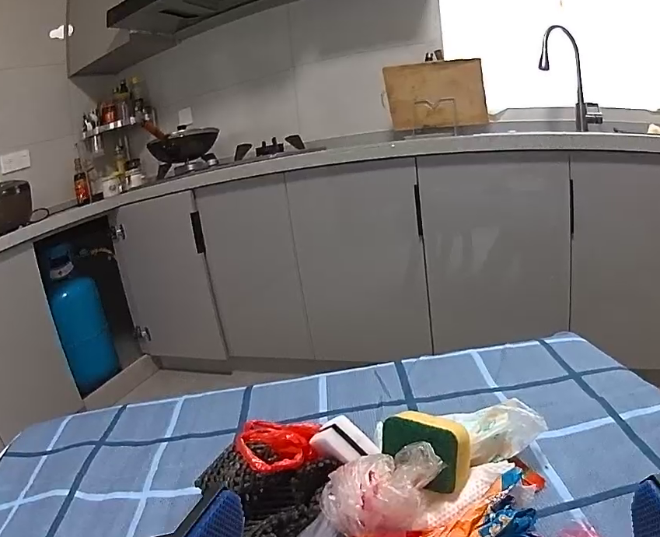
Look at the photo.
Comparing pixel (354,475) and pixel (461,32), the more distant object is pixel (461,32).
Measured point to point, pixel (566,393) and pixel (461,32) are 1621 mm apart.
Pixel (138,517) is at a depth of 421 mm.
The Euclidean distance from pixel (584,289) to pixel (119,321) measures 1871 mm.
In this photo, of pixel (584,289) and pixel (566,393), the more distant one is pixel (584,289).
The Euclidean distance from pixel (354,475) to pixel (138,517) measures 260 mm.
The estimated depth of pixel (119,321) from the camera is 2035 mm.
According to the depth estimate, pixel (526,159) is 1191 mm from the camera.
